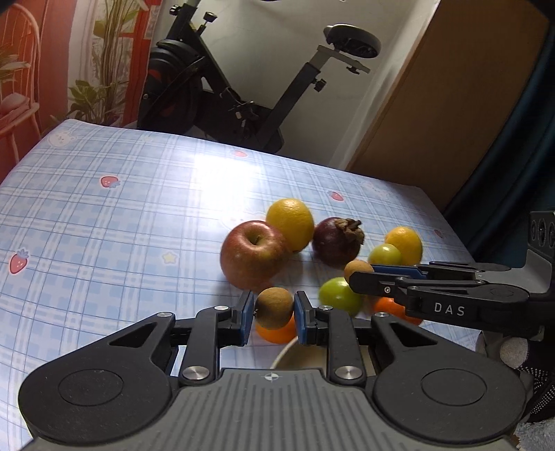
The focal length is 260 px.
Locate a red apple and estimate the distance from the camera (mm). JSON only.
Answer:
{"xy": [253, 255], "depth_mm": 209}

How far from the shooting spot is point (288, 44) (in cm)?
91.0

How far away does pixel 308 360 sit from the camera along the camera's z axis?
0.191 metres

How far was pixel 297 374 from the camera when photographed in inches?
2.37

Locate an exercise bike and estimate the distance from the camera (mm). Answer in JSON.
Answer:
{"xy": [218, 74], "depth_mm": 818}

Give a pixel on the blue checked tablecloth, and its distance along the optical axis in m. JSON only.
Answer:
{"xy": [104, 221], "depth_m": 0.231}

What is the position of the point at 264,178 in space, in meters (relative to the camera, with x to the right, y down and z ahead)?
(-0.023, -0.087, 0.385)

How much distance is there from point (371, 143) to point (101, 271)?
0.615 m

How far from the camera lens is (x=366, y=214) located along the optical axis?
41.5cm

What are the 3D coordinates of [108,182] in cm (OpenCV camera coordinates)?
(-21.3, -6.6, 26.8)

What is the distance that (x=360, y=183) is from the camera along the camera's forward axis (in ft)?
1.628

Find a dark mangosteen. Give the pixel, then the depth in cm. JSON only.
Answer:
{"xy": [336, 240], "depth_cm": 27.5}

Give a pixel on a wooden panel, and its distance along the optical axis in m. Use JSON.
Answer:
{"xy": [451, 103], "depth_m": 0.457}

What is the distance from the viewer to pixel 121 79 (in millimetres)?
654

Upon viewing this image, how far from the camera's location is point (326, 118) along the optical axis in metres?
1.090

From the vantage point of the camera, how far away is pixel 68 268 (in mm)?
181

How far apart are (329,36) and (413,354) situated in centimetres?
85.7

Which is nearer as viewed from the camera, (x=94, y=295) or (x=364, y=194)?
(x=94, y=295)

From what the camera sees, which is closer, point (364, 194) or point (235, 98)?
point (364, 194)

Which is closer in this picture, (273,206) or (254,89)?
(273,206)

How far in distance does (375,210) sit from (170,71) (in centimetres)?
93.8

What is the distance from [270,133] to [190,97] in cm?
36.0

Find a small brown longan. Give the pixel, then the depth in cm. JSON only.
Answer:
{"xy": [274, 307], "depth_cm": 13.3}
